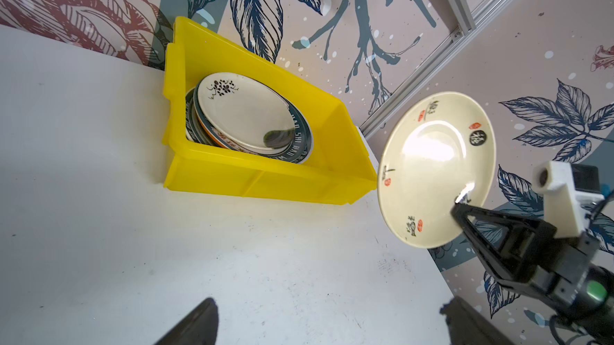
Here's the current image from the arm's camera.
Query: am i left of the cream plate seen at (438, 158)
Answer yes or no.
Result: Yes
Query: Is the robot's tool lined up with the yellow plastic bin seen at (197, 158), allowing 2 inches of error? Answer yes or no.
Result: No
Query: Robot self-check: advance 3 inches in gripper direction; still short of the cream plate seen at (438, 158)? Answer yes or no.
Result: Yes
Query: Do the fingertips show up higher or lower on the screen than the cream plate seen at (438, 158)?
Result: Lower
